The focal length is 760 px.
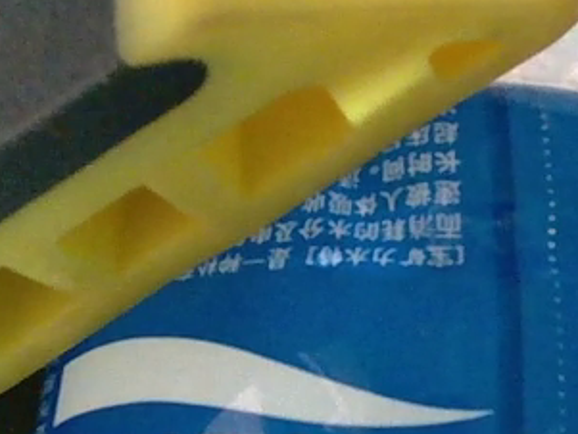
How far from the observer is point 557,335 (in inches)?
2.35

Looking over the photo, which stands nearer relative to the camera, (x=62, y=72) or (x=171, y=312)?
(x=62, y=72)

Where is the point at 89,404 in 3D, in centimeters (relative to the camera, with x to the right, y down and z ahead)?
(-1.7, 1.6, 6.6)

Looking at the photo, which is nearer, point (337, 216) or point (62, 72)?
point (62, 72)

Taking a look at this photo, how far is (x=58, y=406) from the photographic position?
0.225 ft

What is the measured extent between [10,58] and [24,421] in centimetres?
6.9

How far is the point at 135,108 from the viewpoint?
4.4cm

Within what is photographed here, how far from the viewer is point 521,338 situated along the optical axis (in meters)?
0.06

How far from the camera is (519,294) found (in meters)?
0.06

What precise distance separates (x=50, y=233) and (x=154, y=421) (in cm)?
2.0

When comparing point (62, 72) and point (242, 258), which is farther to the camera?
point (242, 258)

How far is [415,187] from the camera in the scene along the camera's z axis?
0.06 m

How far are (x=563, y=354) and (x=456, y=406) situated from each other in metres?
0.01

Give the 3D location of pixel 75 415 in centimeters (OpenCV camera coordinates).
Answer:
(-1.8, 1.7, 6.6)

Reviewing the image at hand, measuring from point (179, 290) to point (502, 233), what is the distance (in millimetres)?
27

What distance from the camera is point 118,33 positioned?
42 millimetres

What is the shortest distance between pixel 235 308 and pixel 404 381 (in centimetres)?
1.5

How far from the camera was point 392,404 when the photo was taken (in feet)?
0.19

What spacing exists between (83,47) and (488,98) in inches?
1.47

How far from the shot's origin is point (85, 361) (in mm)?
67

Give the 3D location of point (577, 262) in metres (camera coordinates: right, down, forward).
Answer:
(0.024, 0.004, 0.062)
